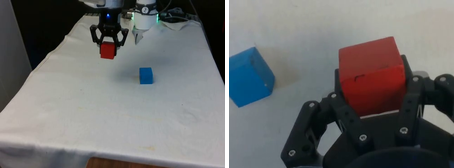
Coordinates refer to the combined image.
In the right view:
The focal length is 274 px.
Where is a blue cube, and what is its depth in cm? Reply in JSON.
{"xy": [244, 76], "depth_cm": 33.2}
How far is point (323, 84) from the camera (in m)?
0.40
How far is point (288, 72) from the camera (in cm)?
38.8
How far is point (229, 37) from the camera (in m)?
0.35
